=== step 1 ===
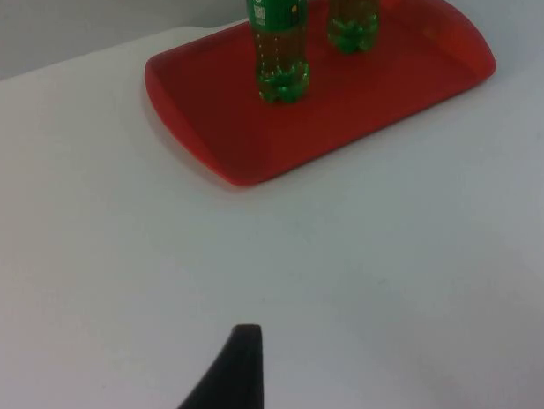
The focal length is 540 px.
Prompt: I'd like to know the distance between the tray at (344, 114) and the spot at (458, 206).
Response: around 6.5 inches

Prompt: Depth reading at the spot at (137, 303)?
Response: around 18.2 inches

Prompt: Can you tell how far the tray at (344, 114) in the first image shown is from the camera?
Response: around 23.6 inches

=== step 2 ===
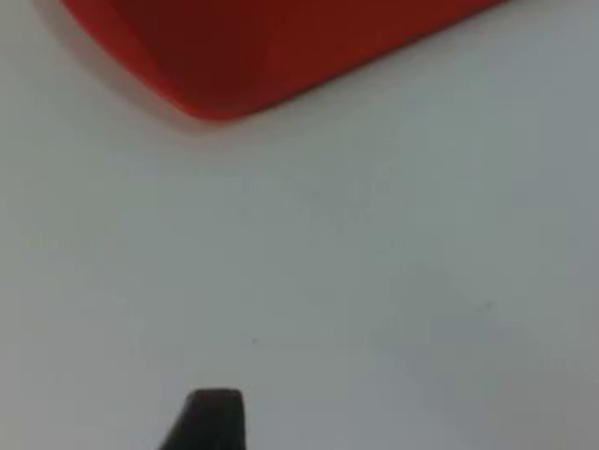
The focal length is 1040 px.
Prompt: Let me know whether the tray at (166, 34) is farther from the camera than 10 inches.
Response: yes

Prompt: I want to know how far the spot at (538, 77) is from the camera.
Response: around 21.7 inches

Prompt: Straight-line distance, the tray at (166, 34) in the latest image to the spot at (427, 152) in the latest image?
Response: around 6.4 inches

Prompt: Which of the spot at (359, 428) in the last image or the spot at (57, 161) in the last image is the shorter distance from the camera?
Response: the spot at (359, 428) in the last image

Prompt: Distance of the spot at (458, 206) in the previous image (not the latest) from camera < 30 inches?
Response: yes

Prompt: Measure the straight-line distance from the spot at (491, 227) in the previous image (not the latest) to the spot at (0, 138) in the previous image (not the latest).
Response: around 20.8 inches

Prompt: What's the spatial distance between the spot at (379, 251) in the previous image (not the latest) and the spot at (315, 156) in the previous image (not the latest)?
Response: around 5.2 inches

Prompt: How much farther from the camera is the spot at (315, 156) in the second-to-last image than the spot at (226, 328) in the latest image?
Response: 3.8 inches

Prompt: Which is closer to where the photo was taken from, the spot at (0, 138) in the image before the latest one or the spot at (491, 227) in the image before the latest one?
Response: the spot at (491, 227) in the image before the latest one

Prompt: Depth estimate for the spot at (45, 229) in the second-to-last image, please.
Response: around 20.6 inches

